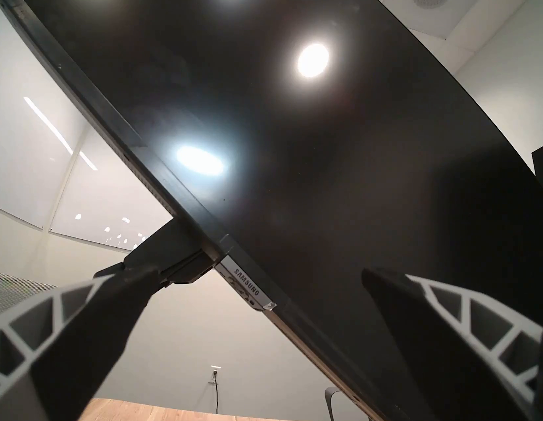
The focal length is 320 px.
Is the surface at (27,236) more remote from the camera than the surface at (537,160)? Yep.
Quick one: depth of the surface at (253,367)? 2.33m.
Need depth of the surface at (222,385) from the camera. 2.26m.
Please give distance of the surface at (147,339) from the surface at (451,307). 2.51m.
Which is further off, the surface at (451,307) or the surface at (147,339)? The surface at (147,339).
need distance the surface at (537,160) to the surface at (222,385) 2.39m.
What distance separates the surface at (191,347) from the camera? 2.28m.
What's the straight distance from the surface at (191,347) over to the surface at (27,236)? 1.39m.
